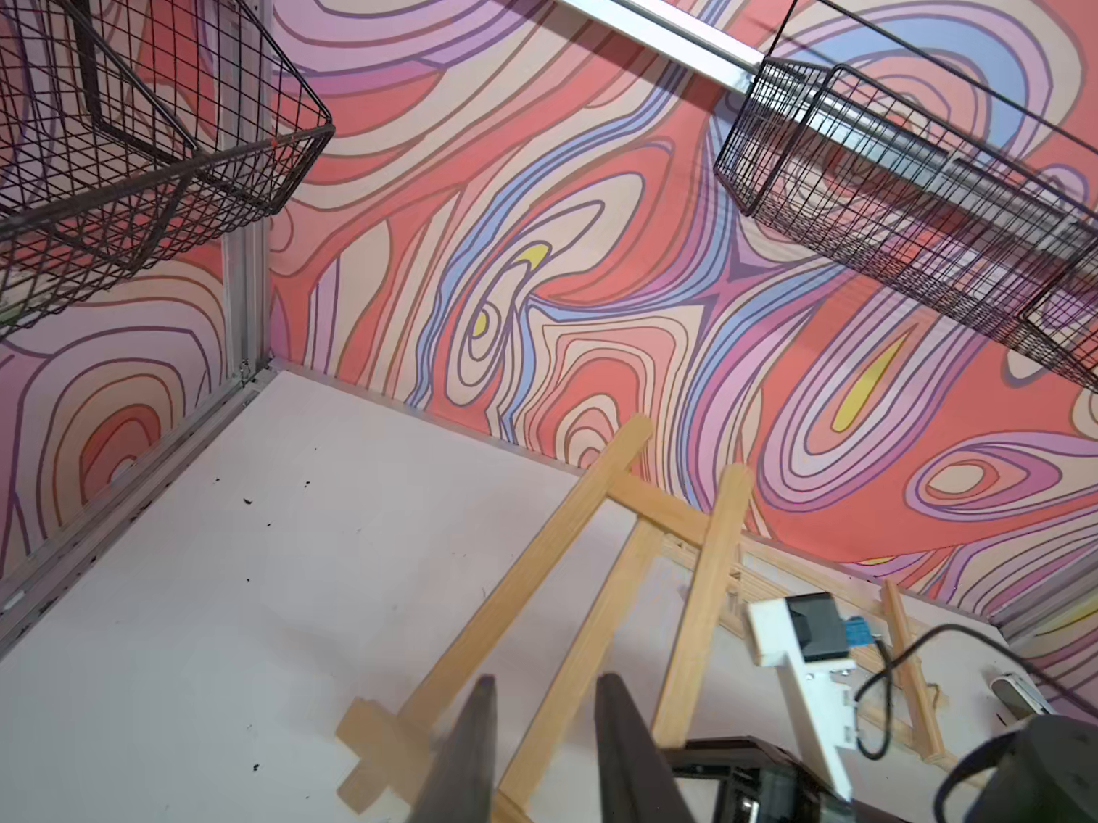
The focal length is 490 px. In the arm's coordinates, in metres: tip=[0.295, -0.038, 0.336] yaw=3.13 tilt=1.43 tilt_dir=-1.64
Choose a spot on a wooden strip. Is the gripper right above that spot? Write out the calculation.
Wooden strip: at (687, 666)
Where the gripper would land: below the picture
Offset right in the picture: about 0.137 m
Offset up in the picture: about 0.104 m
Picture right, in the arm's axes = (cos(yaw), sin(yaw)) = (cos(3.13), sin(3.13)) = (-1.000, 0.012)
Picture up, in the arm's axes = (-sin(yaw), cos(yaw)) = (-0.012, -1.000)
Move = offset right * picture right + offset up * picture up = 0.137 * (-1.000, 0.012) + 0.104 * (-0.012, -1.000) = (-0.138, -0.102) m
New position = tip + move = (0.295, -0.038) + (-0.138, -0.102) = (0.157, -0.140) m
Length of the move = sqrt((-0.138)^2 + (-0.102)^2) = 0.172 m
Lined up (within 0.02 m)? 0.172 >= 0.02, so no
